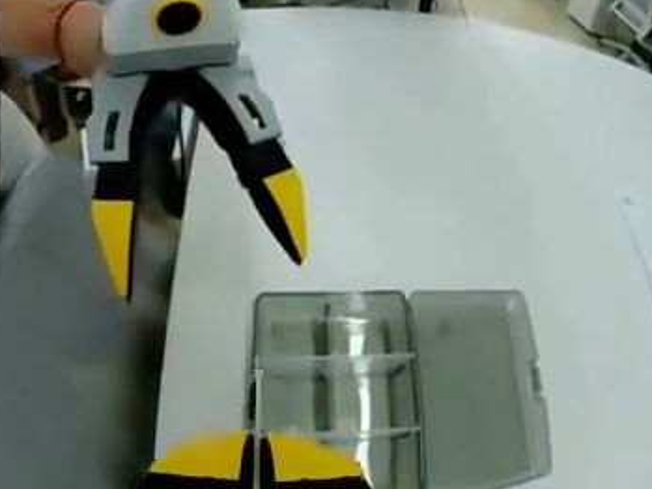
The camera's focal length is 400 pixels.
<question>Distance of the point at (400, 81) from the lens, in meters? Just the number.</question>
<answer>0.537</answer>
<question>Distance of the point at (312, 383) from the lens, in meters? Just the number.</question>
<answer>0.299</answer>
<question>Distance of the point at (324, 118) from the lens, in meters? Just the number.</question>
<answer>0.475</answer>
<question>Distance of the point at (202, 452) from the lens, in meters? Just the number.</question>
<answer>0.085</answer>
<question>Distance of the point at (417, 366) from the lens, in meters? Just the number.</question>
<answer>0.270</answer>
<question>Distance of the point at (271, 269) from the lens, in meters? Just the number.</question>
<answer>0.354</answer>
